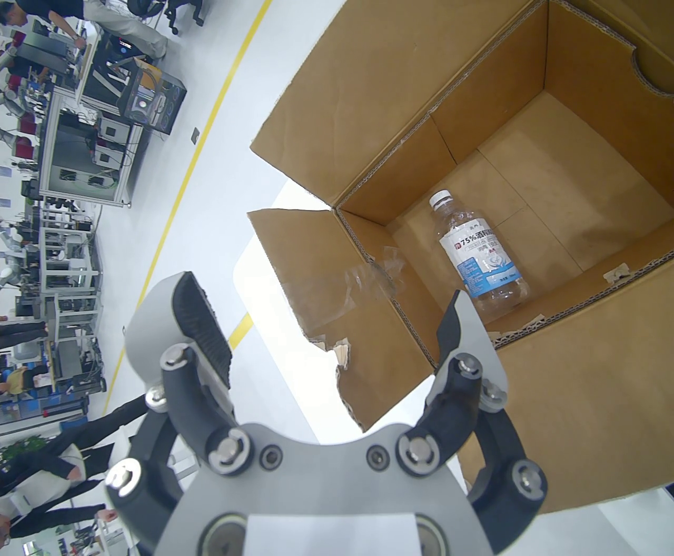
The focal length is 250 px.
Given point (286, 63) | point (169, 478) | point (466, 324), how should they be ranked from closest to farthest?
point (169, 478) < point (466, 324) < point (286, 63)

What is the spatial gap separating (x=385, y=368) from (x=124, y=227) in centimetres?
395.1

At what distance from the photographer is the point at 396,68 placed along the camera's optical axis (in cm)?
22.8

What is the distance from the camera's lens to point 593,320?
17.8cm

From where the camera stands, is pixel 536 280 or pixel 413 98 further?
pixel 536 280

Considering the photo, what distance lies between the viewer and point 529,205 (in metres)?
0.328

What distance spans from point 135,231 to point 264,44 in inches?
95.20

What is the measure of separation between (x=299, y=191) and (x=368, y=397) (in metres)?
0.483

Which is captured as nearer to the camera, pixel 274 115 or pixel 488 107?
pixel 274 115

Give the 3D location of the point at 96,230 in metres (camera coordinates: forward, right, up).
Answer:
(3.960, -3.819, 0.825)

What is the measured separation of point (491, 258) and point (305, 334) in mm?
248

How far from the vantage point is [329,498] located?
0.053 m

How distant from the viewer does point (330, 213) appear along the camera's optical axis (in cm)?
32.6

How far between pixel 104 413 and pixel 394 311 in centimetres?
556.0

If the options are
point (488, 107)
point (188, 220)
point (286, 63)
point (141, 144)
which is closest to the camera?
point (488, 107)

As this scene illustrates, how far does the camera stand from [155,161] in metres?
2.501

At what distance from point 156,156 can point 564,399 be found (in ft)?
10.909

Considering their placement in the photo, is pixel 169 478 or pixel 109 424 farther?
pixel 109 424

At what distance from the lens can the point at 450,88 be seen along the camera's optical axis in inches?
9.87

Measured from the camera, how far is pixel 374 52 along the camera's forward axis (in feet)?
0.708

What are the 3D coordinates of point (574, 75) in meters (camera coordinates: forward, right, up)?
(0.236, 0.264, 0.220)

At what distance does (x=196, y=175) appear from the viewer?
6.641 ft

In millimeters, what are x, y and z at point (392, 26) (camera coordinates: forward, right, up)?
(206, 56, 222)
